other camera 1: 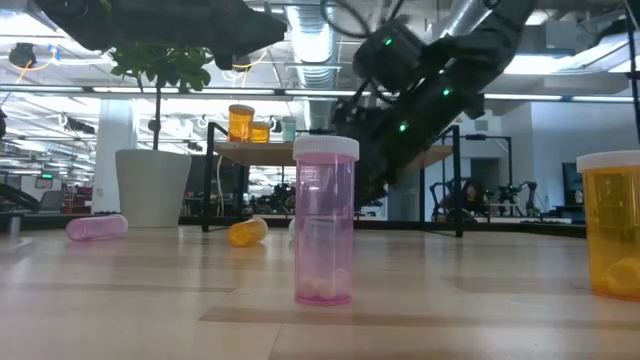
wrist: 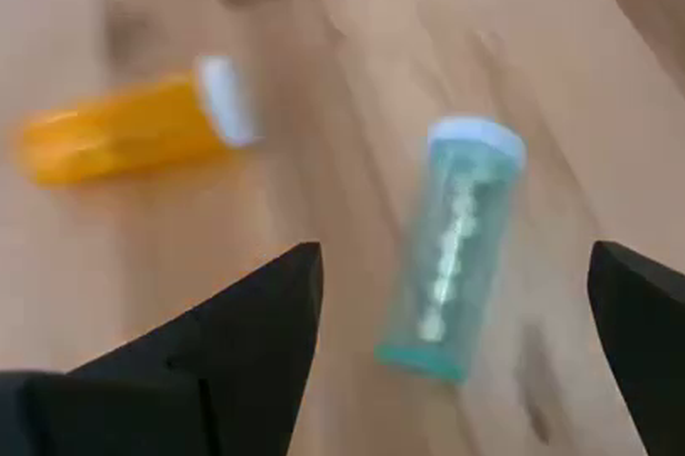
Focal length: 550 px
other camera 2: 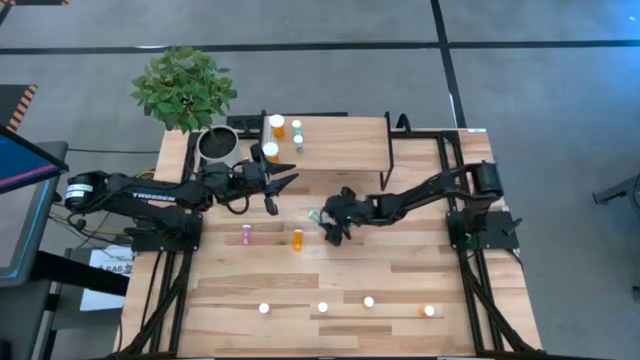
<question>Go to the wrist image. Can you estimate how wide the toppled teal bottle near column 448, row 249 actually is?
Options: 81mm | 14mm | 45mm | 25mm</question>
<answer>25mm</answer>
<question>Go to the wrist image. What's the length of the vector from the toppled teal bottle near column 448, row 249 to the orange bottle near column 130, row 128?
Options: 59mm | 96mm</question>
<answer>96mm</answer>
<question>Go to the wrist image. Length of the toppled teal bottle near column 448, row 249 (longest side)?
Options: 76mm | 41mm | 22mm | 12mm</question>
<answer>76mm</answer>
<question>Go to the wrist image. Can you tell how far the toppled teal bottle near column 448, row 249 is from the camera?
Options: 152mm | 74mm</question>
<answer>152mm</answer>
